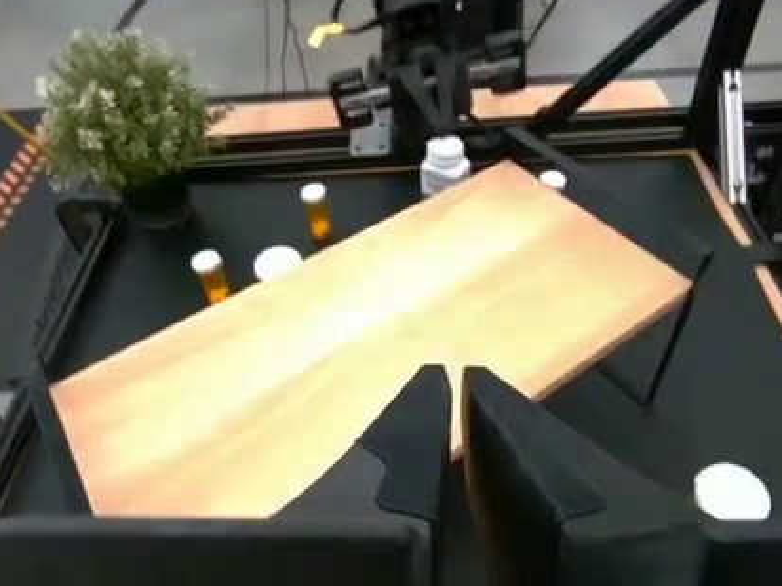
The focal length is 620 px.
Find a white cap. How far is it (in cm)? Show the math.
Location: (731, 491)
Opposite edges: (695, 491), (767, 491)
Apparent size = 767 - 695 = 72 px
True size ~ 4.6 cm
Depth = focal length * true size / apparent size = 620 * 4.6 / 72 = 39.6 cm
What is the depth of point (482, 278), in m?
0.446
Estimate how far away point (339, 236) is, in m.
0.705
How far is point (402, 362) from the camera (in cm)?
39.8
